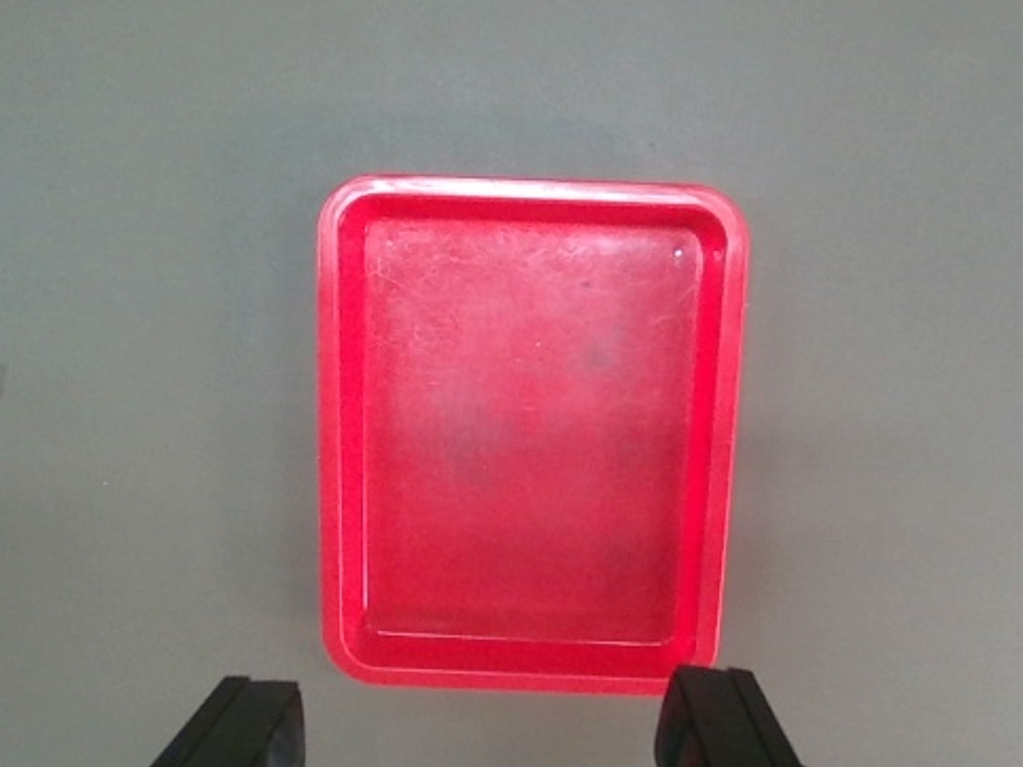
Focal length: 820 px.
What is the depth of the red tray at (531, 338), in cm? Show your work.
Actual size ≈ 33.0 cm
Opposite edges: (518, 687), (534, 182)
Apparent size = √((534 - 518)² + (687 - 182)²) = 505 px
Depth = focal length × actual size / apparent size = 820 × 33.0 / 505 = 53.6 cm
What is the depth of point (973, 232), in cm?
52.1
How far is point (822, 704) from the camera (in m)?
0.581
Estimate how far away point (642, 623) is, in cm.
57.1
